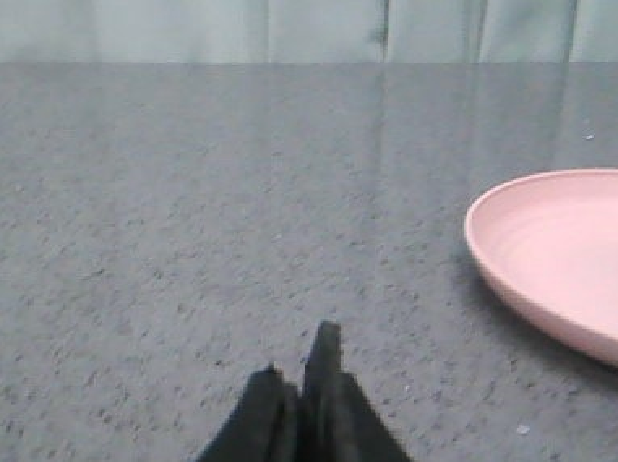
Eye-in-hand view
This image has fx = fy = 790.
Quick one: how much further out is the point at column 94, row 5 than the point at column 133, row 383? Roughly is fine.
46cm

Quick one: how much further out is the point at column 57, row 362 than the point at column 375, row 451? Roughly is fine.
22cm

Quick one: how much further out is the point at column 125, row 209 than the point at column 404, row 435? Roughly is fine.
17cm

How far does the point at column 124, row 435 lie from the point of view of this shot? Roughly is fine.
27cm

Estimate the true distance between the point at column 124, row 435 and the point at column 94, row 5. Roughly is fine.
58cm

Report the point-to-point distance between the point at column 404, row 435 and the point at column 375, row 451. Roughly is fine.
19cm

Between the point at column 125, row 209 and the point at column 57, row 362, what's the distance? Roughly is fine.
15cm

